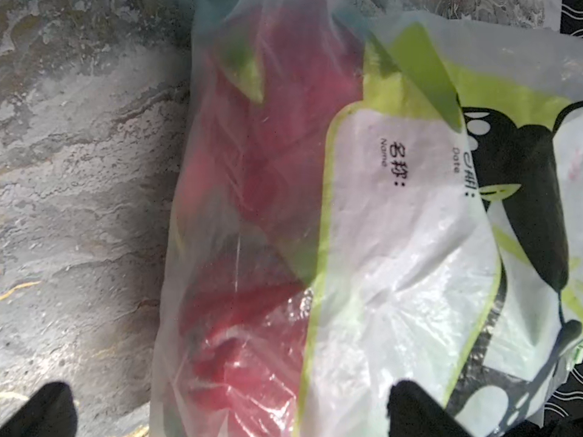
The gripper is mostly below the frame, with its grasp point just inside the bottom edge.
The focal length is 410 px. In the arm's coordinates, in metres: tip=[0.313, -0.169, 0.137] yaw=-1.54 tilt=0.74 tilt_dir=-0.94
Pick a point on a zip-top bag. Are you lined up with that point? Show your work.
Zip-top bag: at (418, 224)
Going straight down, the gripper lands at: (78, 272)
Error right in the picture ~ 0.083 m
Error up in the picture ~ 0.030 m
Picture right, in the arm's axes = (cos(yaw), sin(yaw)) = (cos(-1.54), sin(-1.54)) = (0.031, -1.000)
Picture up, in the arm's axes = (-sin(yaw), cos(yaw)) = (1.000, 0.031)
Move = error right * picture right + error up * picture up = 0.083 * (0.031, -1.000) + 0.030 * (1.000, 0.031) = (0.033, -0.082) m
Goal = tip + move = (0.313, -0.169) + (0.033, -0.082) = (0.346, -0.251) m
Length of the move = sqrt(0.033**2 + (-0.082)**2) = 0.088 m
Lined up (within 0.02 m)? 0.088 >= 0.02, so no
